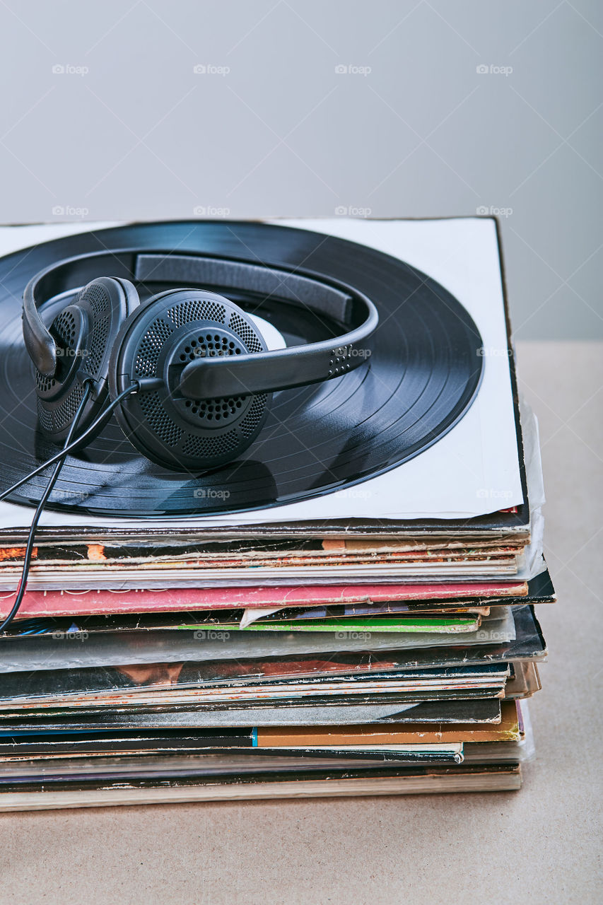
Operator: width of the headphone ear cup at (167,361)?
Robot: 3.7 inches.
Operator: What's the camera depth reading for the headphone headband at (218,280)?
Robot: 35.1 inches.
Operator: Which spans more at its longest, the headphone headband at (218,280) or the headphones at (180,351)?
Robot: The headphone headband.
